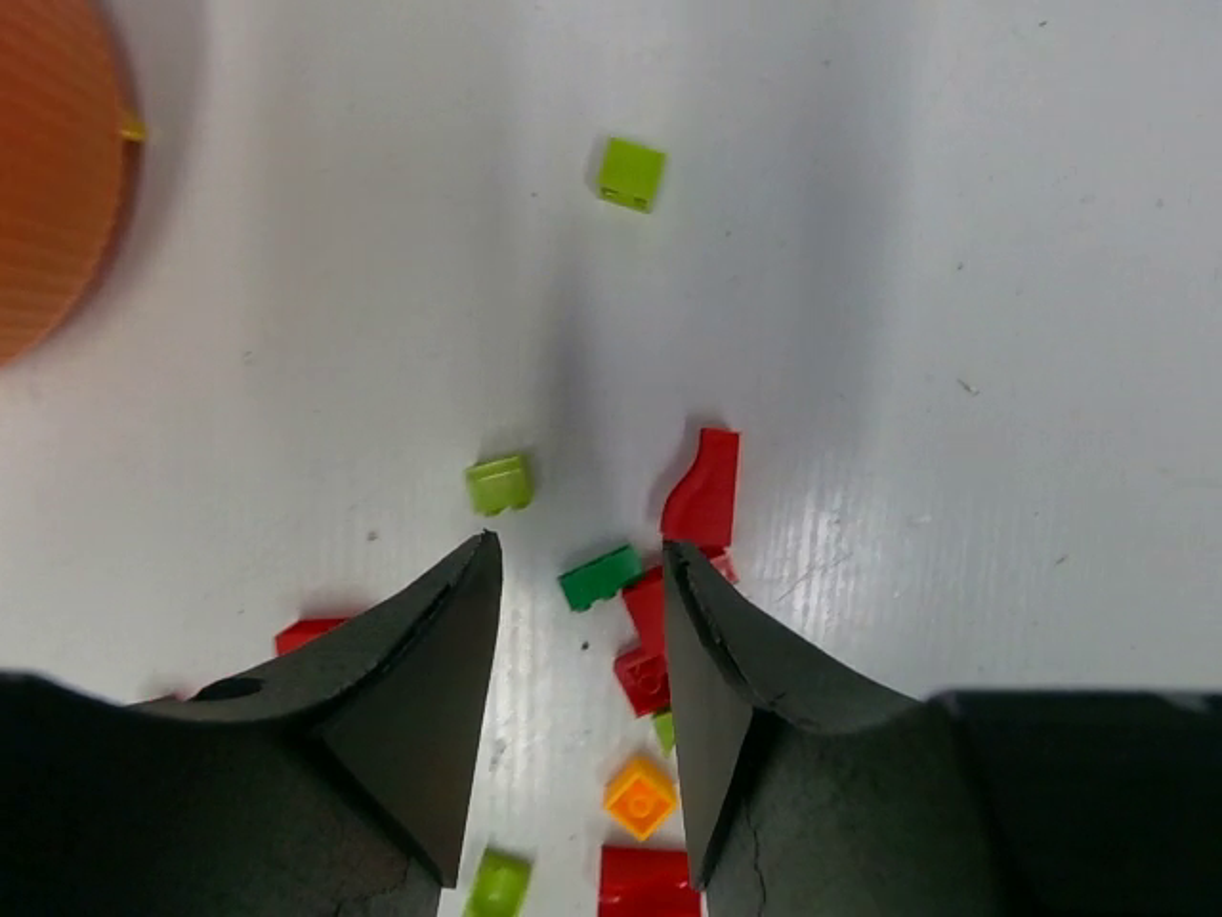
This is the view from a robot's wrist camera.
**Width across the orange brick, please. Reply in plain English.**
The breadth of the orange brick is about 18 mm.

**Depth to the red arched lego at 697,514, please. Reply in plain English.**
From the lens, the red arched lego at 697,514 is about 206 mm away.

